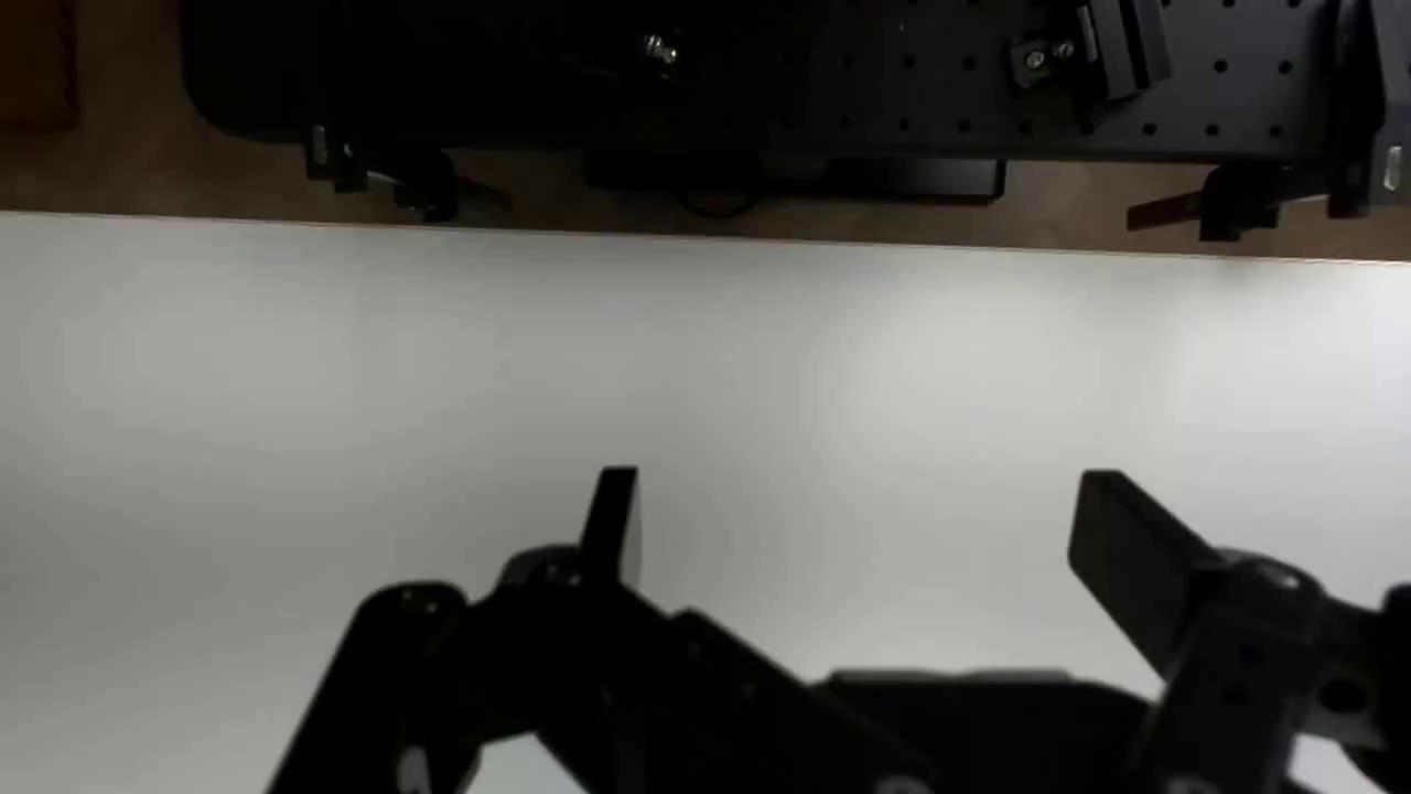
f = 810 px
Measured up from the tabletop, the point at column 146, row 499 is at 0.000 m.
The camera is 0.508 m above the tabletop.
